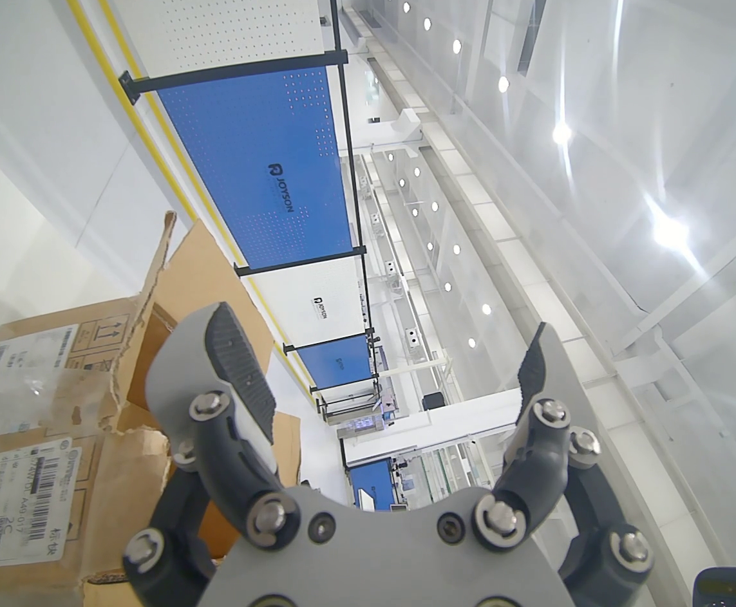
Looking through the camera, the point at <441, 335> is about 7.57 meters away.
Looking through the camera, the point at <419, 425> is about 5.40 meters away.
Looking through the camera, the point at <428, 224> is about 8.14 meters away.
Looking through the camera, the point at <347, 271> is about 2.90 meters away.
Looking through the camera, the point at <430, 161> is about 8.16 meters away.
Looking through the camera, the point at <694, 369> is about 3.48 meters away.
